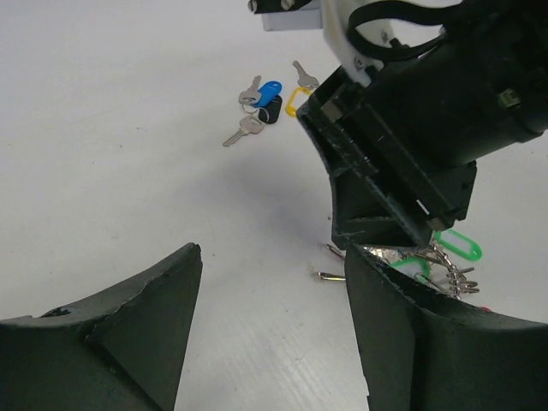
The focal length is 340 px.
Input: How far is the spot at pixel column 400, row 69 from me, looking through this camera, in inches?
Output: 6.4
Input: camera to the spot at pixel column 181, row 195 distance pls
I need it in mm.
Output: 304
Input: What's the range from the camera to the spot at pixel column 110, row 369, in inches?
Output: 2.7
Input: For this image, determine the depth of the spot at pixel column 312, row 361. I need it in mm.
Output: 248
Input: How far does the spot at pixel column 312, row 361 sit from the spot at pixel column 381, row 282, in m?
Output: 0.177
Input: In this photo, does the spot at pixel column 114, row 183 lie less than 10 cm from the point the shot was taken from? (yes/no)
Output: no
